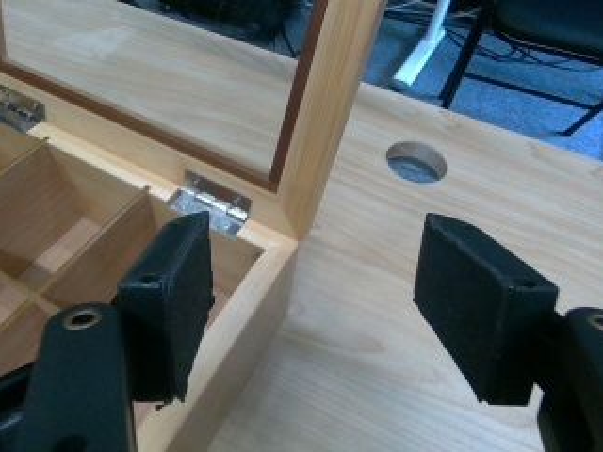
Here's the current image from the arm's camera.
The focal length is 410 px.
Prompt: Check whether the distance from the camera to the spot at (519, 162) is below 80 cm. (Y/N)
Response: Y

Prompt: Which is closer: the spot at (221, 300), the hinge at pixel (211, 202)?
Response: It's the hinge at pixel (211, 202).

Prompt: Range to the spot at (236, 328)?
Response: I'd say 15.8 cm.

